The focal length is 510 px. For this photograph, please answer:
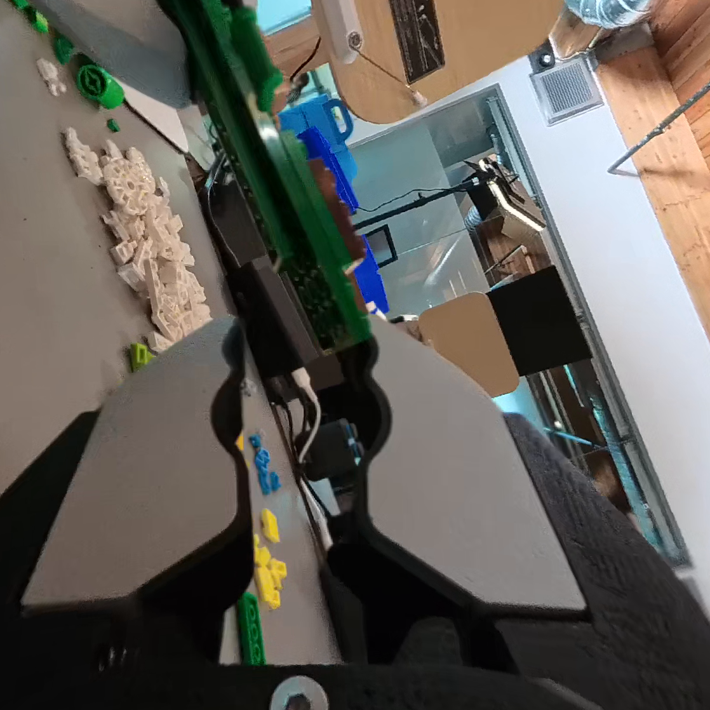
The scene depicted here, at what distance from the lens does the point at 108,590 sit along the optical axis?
0.06 m

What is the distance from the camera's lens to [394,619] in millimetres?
75

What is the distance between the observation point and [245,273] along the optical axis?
0.42 m

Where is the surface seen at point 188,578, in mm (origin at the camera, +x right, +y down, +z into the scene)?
(-22, 29, 65)

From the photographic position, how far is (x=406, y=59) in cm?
44.2

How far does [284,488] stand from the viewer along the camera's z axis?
387 millimetres

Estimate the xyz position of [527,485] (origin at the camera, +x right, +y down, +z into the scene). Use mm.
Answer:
(26, 20, 82)

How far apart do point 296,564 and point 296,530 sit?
33 millimetres

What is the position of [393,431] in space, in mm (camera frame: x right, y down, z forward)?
(6, 14, 91)

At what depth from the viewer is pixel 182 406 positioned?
0.301 feet

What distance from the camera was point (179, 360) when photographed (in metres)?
0.10

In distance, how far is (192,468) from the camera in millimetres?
80

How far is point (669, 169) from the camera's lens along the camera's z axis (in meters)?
3.78

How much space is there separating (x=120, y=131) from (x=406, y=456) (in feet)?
0.97
